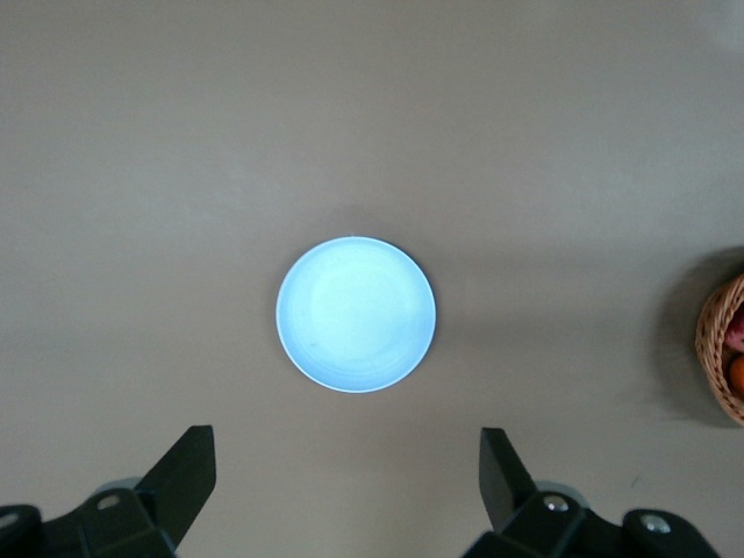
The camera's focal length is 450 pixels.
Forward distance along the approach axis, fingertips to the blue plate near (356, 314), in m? 0.42 m
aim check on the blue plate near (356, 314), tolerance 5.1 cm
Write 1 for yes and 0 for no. 1
